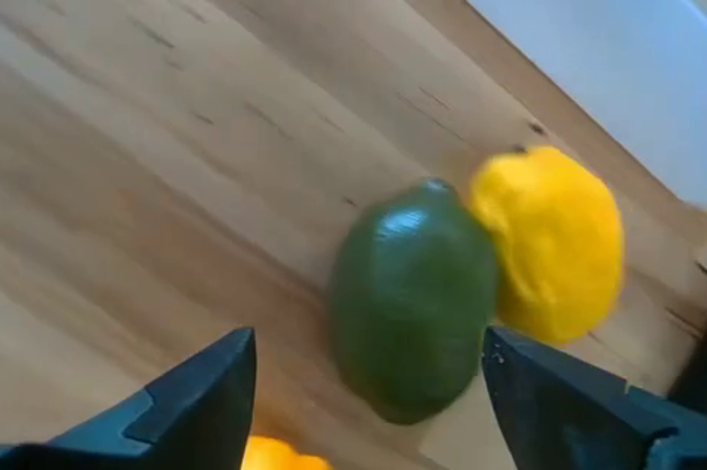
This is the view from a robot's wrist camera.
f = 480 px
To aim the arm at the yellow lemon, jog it 2.2 in right and 0.5 in up.
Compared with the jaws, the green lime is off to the right.
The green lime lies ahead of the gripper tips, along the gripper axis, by 1.0 in.
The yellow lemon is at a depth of 5.6 in.
